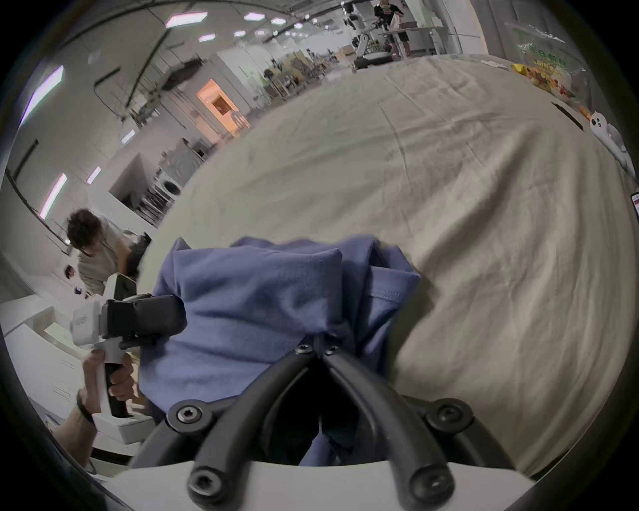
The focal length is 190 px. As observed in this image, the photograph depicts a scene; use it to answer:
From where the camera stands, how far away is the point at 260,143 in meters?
0.463

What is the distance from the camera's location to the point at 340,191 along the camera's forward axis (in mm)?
197

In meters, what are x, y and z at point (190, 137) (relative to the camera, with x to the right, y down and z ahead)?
(-4.829, -4.439, 5.062)

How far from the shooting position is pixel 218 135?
5520 mm

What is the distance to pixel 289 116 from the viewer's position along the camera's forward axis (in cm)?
50.0

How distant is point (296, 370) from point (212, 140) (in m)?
8.059

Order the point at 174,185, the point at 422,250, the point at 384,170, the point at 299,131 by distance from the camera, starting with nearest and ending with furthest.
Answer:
the point at 422,250
the point at 384,170
the point at 299,131
the point at 174,185

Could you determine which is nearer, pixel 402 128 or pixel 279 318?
pixel 279 318

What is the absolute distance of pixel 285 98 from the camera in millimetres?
3946

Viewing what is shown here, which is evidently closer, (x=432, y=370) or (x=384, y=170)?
(x=432, y=370)

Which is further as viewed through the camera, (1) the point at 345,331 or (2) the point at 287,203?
(2) the point at 287,203

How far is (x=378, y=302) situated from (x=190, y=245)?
1.355 ft

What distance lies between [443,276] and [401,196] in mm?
82

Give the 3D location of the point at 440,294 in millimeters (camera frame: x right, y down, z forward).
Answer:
(79, 25, 107)

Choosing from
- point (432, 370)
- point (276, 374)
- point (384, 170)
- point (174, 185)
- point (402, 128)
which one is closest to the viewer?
point (276, 374)

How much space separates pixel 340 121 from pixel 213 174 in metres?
0.549

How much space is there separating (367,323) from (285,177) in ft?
0.804

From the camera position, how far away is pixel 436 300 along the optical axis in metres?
0.106

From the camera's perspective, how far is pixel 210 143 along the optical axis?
5.539 meters

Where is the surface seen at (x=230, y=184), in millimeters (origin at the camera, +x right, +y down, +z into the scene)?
(-215, -173, 404)

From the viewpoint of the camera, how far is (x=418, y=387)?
8.7 centimetres

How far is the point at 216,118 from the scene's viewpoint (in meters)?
4.977

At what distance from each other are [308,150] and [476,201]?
26.0 centimetres
